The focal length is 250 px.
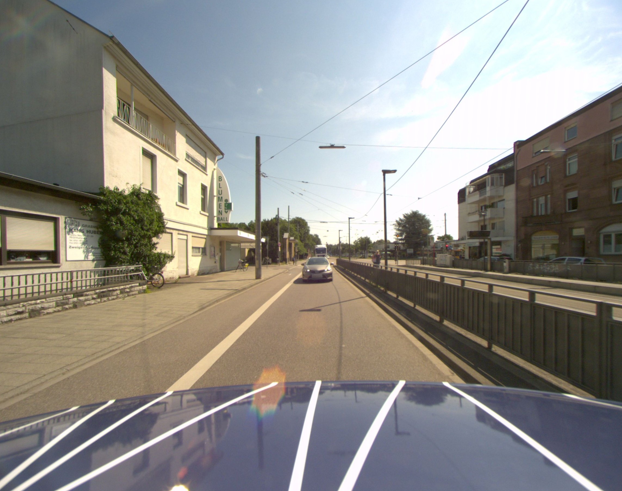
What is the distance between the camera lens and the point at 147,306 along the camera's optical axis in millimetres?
7912

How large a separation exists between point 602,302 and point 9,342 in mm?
16714

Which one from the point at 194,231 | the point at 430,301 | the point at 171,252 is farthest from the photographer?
the point at 194,231

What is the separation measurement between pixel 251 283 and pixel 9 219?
9.07m

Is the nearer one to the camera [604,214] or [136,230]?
[136,230]

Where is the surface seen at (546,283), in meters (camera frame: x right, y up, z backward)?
(11.93, -1.95, -12.04)

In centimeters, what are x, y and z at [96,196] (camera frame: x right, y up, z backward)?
(-773, 175, -932)

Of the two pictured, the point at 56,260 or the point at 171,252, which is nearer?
the point at 56,260

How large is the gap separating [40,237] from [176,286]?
5.48m

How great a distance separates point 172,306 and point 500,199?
38345mm

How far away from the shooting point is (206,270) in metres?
18.6

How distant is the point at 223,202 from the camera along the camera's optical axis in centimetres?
2037

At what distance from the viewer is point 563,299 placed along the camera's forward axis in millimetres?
9101

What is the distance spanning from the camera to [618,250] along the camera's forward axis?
61.6 ft

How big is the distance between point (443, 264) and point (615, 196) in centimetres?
1366

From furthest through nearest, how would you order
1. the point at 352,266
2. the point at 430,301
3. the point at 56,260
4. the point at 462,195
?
the point at 462,195 > the point at 352,266 > the point at 56,260 > the point at 430,301

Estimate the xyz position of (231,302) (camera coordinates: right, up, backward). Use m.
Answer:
(-2.92, -2.12, -9.12)

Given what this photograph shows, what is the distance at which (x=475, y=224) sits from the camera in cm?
3666

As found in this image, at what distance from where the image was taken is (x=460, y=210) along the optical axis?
40.7 metres

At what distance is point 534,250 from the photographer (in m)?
25.6

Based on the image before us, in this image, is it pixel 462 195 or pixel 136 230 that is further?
pixel 462 195

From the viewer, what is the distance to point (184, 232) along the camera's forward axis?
1585 cm

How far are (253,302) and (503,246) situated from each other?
1362 inches
